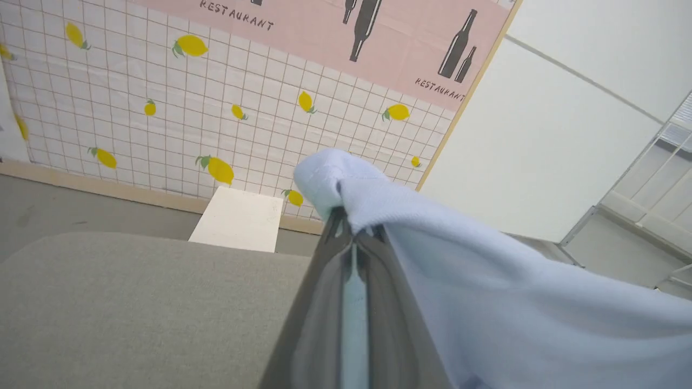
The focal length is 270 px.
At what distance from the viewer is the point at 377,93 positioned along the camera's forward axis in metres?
0.787

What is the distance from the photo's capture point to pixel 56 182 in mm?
823

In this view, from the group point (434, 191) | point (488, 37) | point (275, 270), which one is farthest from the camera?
point (434, 191)

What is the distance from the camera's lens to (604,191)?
1.395m

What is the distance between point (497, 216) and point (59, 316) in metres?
1.593

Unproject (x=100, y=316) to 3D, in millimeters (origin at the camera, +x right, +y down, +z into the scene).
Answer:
(-279, 151, 287)

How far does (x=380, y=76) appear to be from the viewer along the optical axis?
0.763 m

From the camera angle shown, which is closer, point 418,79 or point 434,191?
point 418,79

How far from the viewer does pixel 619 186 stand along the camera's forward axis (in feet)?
4.568

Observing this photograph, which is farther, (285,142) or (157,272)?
(285,142)

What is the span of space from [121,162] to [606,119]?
194.4 centimetres

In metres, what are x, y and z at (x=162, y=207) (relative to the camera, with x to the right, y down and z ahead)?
(-0.638, 0.081, 0.916)

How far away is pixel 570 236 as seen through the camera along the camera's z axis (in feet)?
5.182

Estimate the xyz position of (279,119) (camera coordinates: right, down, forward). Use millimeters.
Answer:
(-195, -198, 793)

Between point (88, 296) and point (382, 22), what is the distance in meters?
0.795

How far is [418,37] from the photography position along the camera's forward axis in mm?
720

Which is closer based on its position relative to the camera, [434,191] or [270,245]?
[270,245]

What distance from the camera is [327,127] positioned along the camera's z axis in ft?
2.704

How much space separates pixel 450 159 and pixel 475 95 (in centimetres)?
27.7

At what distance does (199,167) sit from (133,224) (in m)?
0.278

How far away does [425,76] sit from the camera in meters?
0.780

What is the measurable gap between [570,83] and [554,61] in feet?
0.458

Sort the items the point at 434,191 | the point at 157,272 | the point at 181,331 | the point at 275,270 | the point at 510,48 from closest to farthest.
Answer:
the point at 181,331, the point at 157,272, the point at 275,270, the point at 510,48, the point at 434,191
